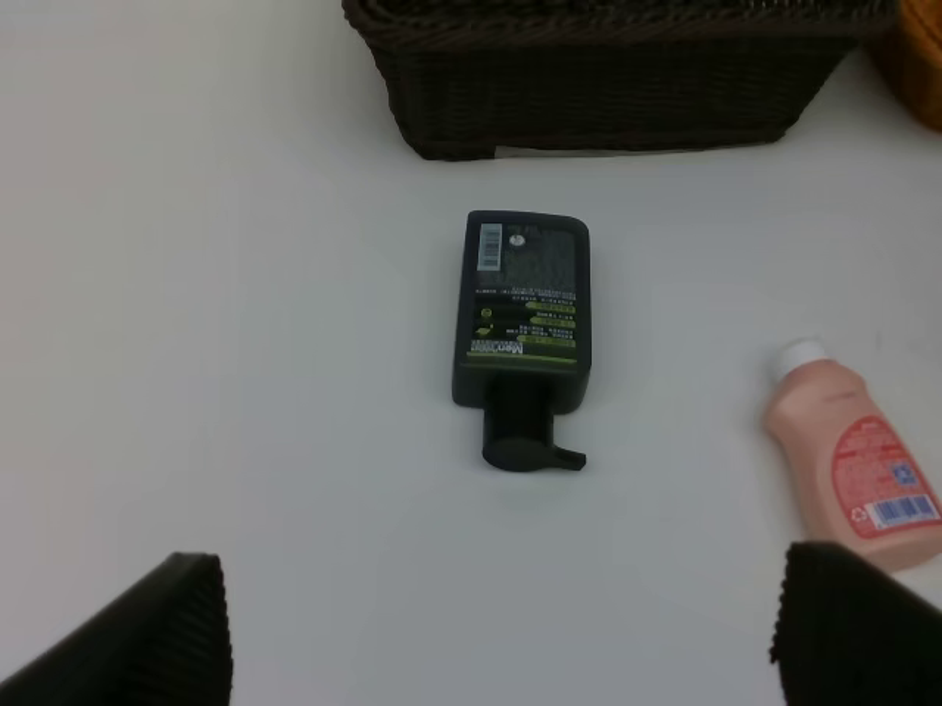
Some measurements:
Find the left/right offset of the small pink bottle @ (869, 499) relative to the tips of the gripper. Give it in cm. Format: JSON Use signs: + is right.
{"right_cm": 16.0}
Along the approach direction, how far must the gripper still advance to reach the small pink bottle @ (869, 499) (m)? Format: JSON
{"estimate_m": 0.219}
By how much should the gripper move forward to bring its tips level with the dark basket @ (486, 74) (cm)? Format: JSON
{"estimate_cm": 38.8}
